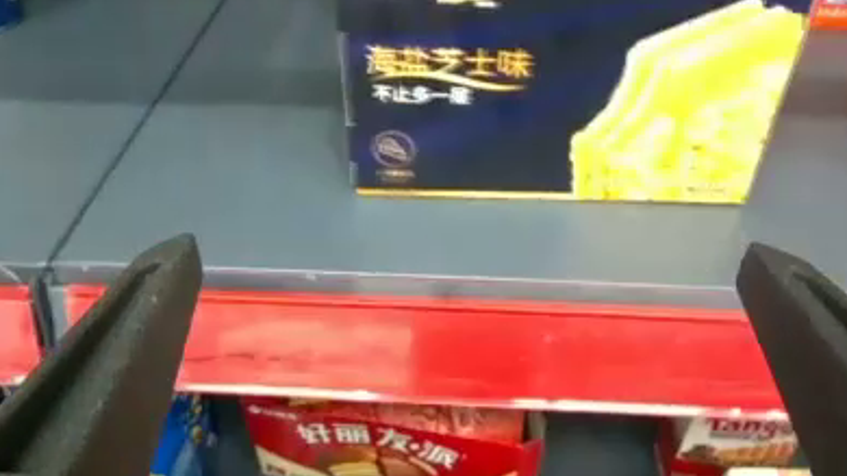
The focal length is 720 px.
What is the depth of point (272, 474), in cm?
64.8
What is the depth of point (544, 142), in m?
0.297
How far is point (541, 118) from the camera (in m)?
0.289
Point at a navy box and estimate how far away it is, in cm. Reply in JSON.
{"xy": [578, 53], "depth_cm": 27.0}
